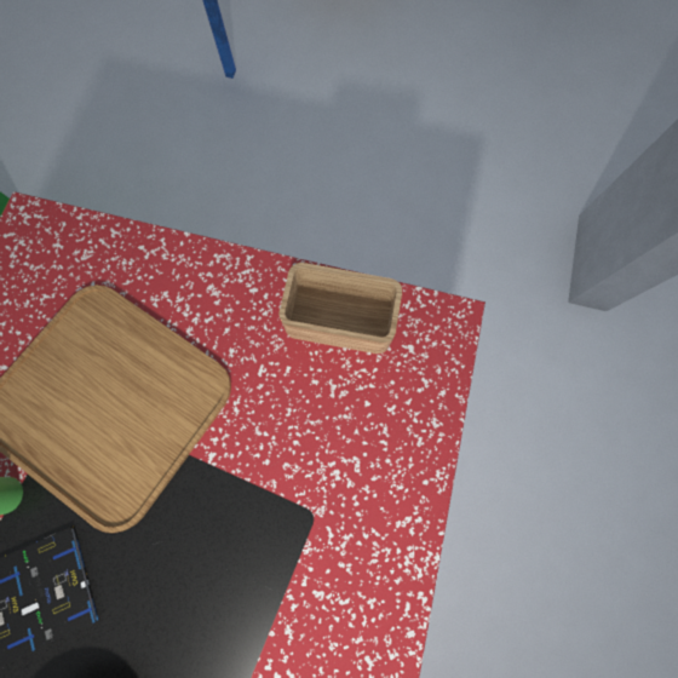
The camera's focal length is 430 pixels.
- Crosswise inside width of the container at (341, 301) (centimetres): 8.2 centimetres
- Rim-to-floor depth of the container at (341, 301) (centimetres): 6.4 centimetres
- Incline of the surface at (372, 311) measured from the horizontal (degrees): 0 degrees
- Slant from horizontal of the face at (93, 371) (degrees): 0 degrees
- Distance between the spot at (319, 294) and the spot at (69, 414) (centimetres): 41.7 centimetres
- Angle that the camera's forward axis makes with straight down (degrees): 15 degrees
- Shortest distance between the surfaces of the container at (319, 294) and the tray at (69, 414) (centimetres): 11.0 centimetres
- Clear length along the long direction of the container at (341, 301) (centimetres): 15.2 centimetres
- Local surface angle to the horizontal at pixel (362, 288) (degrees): 89 degrees
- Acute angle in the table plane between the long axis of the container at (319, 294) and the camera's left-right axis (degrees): 11 degrees
